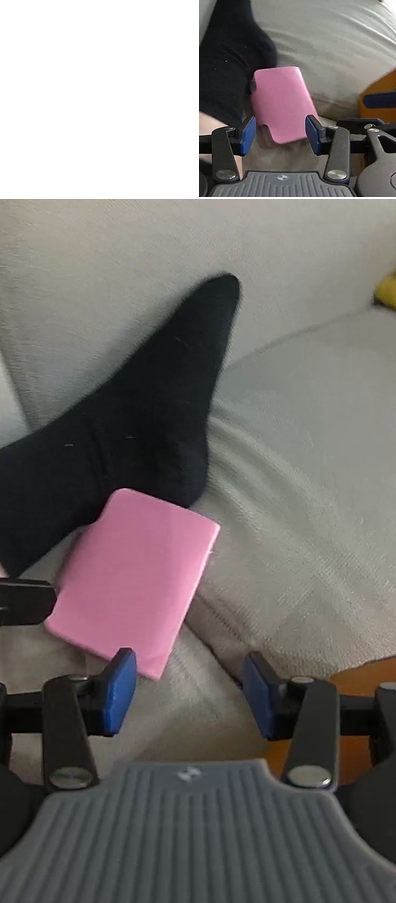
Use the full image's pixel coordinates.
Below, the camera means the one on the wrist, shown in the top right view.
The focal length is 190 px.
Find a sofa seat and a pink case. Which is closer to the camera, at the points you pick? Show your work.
Sofa seat: at (331, 27), depth ≈ 34.1 cm
Pink case: at (281, 103), depth ≈ 20.8 cm
Compare the depths: 20.8 < 34.1
Closer to the camera: pink case
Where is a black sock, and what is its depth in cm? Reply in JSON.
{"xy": [230, 47], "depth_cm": 20.8}
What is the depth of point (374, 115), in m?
0.227
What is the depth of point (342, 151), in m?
0.076
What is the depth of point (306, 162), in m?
0.205
